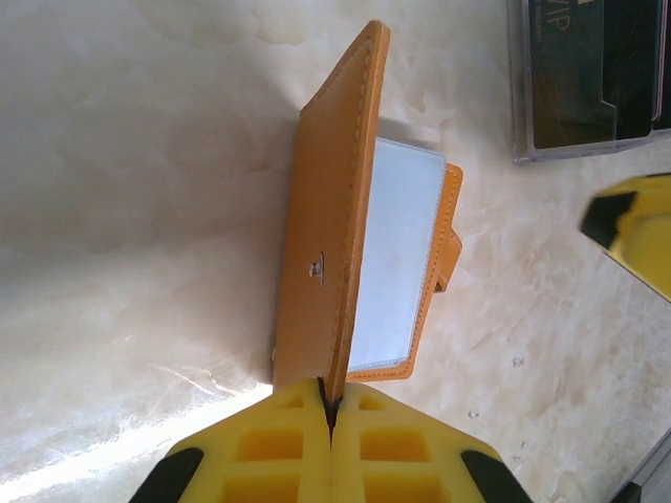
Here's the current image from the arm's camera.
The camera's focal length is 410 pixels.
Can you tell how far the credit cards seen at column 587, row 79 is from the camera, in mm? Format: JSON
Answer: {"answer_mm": 213}
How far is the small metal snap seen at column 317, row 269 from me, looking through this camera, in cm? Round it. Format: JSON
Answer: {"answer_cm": 11}
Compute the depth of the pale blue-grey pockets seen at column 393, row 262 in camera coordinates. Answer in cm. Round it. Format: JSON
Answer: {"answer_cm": 17}
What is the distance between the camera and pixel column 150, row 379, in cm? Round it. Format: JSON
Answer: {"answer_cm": 13}
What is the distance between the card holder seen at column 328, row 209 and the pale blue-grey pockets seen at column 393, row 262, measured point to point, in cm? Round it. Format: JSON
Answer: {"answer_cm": 8}
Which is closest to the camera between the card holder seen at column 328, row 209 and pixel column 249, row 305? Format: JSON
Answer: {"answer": "card holder seen at column 328, row 209"}
